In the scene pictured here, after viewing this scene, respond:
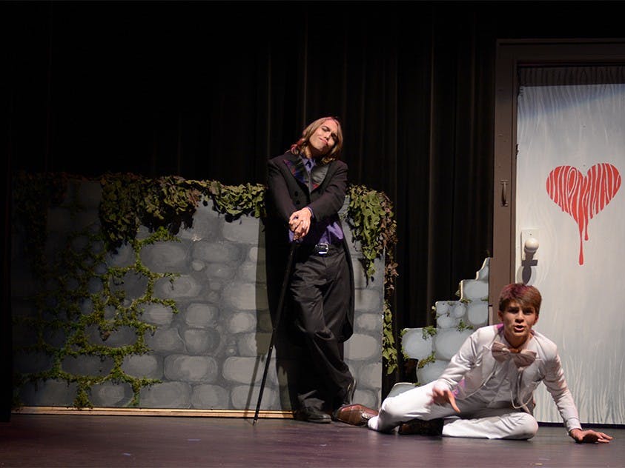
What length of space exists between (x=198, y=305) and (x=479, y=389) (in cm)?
158

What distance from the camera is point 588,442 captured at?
3948 mm

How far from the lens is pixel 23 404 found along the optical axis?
4.59 meters

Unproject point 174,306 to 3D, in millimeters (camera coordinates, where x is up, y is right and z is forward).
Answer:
(-389, -742, 4727)

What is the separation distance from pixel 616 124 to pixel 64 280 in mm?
3321

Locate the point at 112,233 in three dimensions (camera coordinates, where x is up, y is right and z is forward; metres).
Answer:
(0.00, -1.07, 4.72)

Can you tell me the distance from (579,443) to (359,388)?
4.11 feet

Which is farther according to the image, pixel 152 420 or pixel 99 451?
pixel 152 420

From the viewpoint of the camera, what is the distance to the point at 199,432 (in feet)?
12.9

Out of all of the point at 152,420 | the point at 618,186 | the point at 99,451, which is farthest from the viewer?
the point at 618,186

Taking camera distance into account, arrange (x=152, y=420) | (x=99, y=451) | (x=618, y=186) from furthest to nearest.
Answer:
1. (x=618, y=186)
2. (x=152, y=420)
3. (x=99, y=451)

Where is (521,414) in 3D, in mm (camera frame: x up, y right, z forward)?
(-835, 967, 4024)

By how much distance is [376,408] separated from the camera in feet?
15.5

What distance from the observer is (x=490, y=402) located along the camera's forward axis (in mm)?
4094

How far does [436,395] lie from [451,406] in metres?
0.21

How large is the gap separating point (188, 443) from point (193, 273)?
142cm

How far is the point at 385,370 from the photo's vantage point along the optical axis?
16.4 ft

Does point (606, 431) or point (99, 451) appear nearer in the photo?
point (99, 451)

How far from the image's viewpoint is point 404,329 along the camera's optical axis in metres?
5.09

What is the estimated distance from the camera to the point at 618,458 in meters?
3.40

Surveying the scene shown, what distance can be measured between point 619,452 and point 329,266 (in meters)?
1.73

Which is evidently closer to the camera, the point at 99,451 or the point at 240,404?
the point at 99,451

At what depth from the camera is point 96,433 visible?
3.79 m
